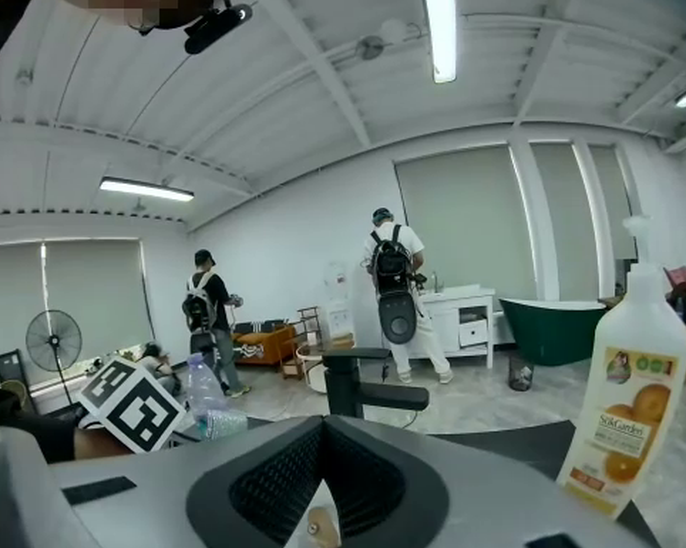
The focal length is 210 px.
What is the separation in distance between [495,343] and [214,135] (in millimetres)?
3828

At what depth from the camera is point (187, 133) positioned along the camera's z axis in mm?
1754

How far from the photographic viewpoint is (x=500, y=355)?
1952 mm

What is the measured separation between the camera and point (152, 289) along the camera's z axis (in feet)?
9.586

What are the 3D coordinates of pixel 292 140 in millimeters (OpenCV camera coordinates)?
(-579, -1640, 2422)

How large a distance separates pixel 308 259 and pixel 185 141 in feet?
6.760

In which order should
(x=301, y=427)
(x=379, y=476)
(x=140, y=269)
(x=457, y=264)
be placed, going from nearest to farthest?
1. (x=379, y=476)
2. (x=301, y=427)
3. (x=457, y=264)
4. (x=140, y=269)

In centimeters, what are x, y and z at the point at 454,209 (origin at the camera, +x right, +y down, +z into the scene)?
(135.3, -80.4, 249.4)

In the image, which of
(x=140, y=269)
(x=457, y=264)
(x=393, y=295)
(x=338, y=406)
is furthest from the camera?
(x=140, y=269)

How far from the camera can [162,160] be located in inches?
71.94

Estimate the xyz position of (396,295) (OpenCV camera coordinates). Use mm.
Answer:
(438, 169, 1735)

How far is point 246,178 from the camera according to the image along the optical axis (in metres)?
3.005

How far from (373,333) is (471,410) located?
1.523 m

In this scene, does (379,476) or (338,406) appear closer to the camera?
(379,476)

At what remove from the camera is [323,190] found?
291.8cm

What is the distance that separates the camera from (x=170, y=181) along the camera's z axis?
7.635 feet

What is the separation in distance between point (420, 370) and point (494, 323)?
3.288 feet

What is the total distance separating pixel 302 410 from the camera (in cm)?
158.4

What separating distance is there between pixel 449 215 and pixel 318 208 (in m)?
1.681

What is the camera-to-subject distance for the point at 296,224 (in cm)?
302.1

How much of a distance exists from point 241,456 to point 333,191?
3.062 m

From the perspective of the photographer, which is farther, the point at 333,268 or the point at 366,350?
the point at 333,268

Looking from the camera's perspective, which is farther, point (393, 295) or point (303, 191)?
point (303, 191)
